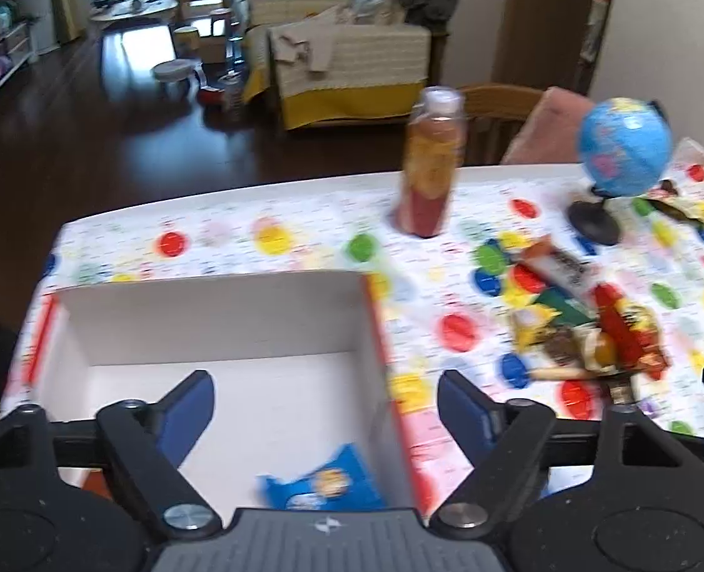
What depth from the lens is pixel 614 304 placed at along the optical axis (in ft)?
1.456

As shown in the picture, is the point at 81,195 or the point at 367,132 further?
the point at 367,132

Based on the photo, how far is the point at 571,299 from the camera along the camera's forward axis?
1.728ft

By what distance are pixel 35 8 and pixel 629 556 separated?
15.705 ft

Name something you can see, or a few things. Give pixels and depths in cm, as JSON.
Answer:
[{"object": "dotted table", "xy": [268, 238], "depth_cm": 56.6}, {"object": "crinkly foil snack packets", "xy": [588, 338], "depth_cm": 43.9}, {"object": "blue wrapped biscuit packet", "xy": [321, 488], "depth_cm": 32.0}]

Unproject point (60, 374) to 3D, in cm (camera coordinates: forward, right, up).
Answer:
(33.5, -24.4, -7.8)

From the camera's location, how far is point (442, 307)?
19.97 inches

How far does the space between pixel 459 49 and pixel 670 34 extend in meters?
1.314

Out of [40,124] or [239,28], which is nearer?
[40,124]

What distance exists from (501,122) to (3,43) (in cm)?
370.7

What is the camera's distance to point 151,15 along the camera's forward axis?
2.606 m

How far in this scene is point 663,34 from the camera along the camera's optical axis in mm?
881

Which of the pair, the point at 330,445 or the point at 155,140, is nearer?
the point at 330,445

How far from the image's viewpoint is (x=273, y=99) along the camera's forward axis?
1968 millimetres

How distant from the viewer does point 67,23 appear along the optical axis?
10.899 ft

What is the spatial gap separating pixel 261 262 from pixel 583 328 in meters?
0.367

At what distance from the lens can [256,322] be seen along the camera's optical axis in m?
0.407

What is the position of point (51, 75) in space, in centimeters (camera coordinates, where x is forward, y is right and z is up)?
(286.1, -235.3, 165.0)
